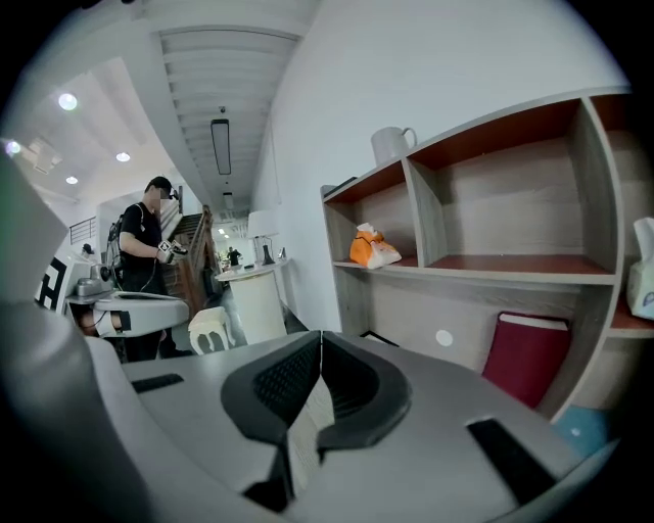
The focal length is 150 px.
the spot at [432, 140] z-depth (mm) = 180
the spot at [339, 302] observed depth (mm) = 539
Euclidean the spot at [361, 334]–the spot at [345, 254] (mm) = 337
depth at the spot at [442, 183] (mm) = 285
